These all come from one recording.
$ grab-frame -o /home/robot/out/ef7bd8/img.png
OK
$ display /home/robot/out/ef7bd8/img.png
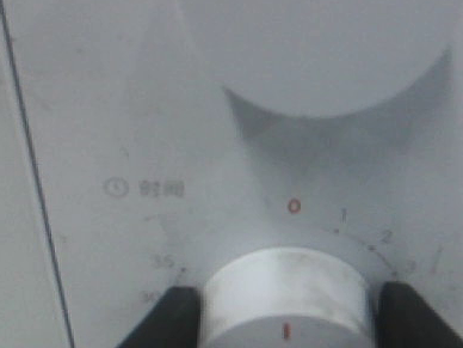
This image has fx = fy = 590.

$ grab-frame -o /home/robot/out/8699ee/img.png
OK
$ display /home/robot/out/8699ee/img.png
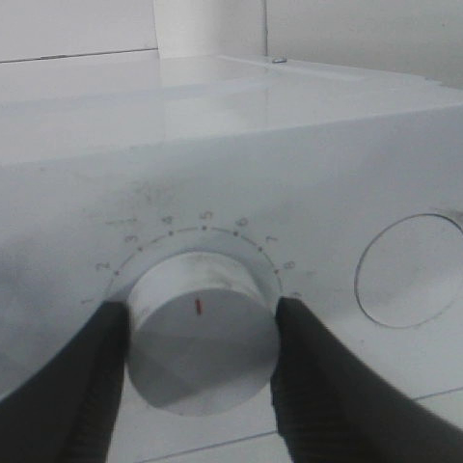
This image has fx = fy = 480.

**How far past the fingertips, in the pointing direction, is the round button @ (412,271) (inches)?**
0.7 inches

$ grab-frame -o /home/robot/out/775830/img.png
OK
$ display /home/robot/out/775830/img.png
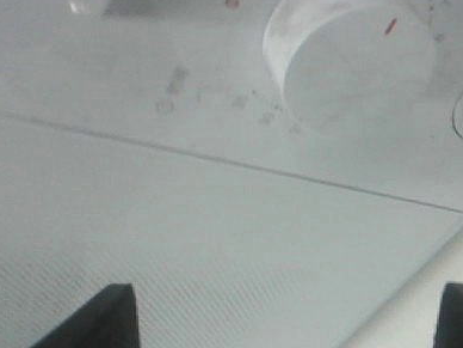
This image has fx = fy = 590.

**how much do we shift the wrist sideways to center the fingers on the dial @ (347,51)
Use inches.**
0.6 inches to the right

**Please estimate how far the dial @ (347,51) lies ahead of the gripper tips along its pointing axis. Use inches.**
1.1 inches

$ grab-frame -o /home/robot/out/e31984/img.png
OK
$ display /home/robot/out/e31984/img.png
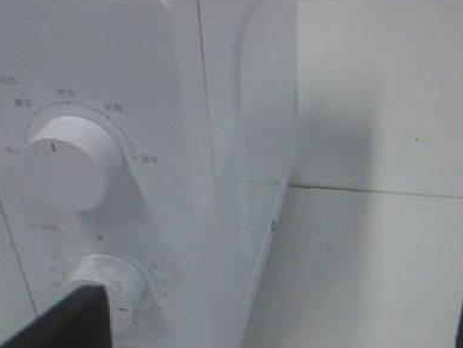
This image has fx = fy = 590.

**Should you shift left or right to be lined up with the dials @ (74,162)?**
left

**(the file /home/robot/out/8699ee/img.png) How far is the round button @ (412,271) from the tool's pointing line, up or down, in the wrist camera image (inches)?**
0.3 inches up

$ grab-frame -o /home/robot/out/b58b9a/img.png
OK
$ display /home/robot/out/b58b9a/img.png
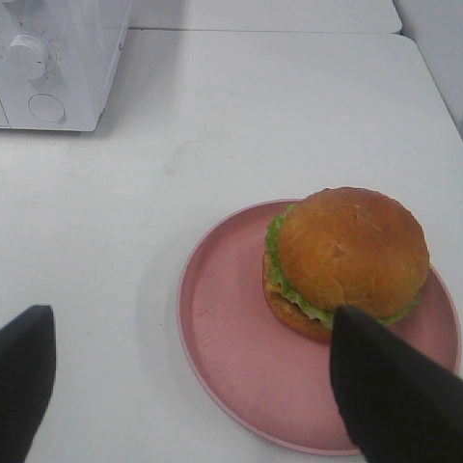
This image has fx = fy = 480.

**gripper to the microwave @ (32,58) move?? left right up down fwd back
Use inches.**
5.5 inches to the left; 1.8 inches up; 14.1 inches forward

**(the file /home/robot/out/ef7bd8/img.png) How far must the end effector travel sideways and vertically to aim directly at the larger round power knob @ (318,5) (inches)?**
0.1 inches to the right; 2.6 inches up

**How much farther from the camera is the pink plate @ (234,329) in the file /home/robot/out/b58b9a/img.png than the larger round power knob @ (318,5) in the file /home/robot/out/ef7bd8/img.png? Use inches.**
12.1 inches

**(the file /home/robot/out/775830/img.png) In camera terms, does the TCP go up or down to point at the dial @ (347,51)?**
up

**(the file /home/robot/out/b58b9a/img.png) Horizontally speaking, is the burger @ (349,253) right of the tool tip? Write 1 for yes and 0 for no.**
1

